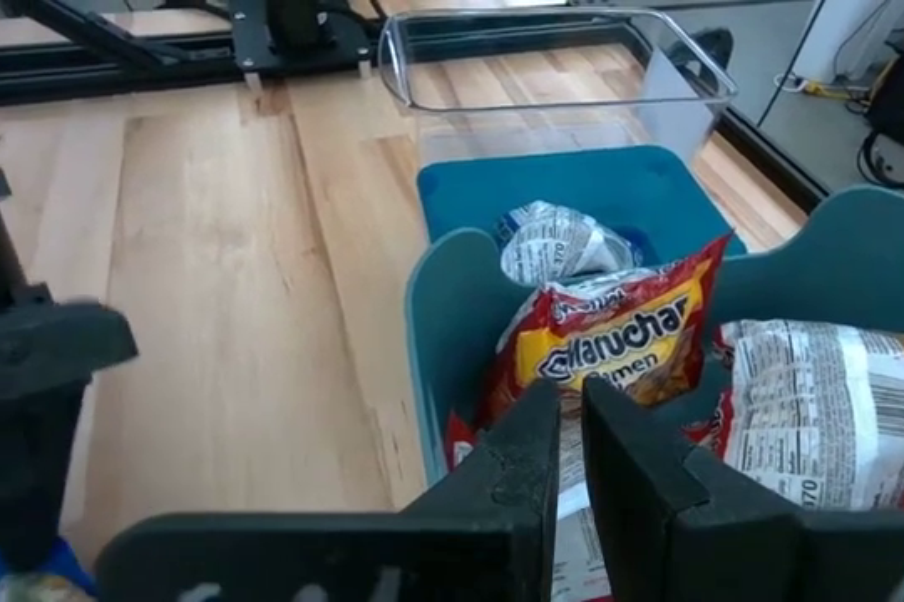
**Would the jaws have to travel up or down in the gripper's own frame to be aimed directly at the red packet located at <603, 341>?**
Shift down.

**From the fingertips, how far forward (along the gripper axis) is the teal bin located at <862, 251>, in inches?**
It's 7.5 in.

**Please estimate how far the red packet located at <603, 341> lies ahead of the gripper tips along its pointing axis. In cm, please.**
12.9 cm or so.

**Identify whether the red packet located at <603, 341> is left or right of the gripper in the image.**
Right, judging by the image.

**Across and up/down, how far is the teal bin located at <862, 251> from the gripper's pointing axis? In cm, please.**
The gripper should go 17.5 cm to the right and 2.1 cm down.

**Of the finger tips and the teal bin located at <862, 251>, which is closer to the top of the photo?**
The teal bin located at <862, 251> is nearer the top of the photo than the finger tips.

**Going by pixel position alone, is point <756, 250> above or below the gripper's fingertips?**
Point <756, 250> appears above the gripper's fingertips in the image.

